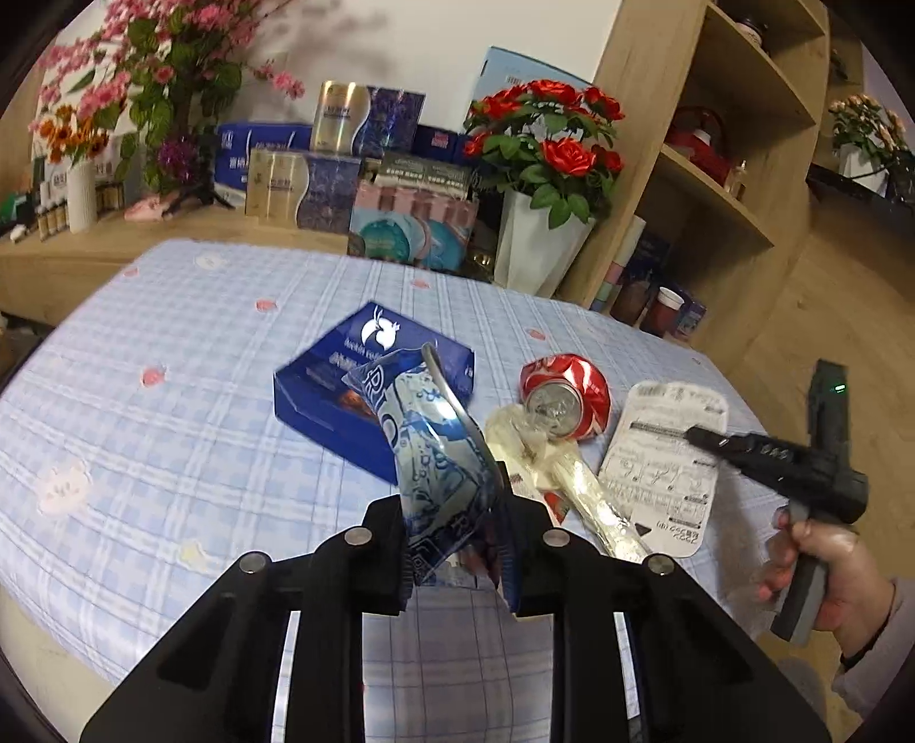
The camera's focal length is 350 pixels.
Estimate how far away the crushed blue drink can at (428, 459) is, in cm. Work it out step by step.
Real size ~ 2.4 cm
Opposite edges: (396, 471), (484, 440)
Size in the image = sqrt((484 - 396)**2 + (471 - 440)**2) = 93 px
Distance = focal length * real size / size in the image = 350 * 2.4 / 93 = 9.0 cm
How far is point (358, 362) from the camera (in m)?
0.30
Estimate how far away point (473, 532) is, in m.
0.09
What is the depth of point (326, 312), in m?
0.38
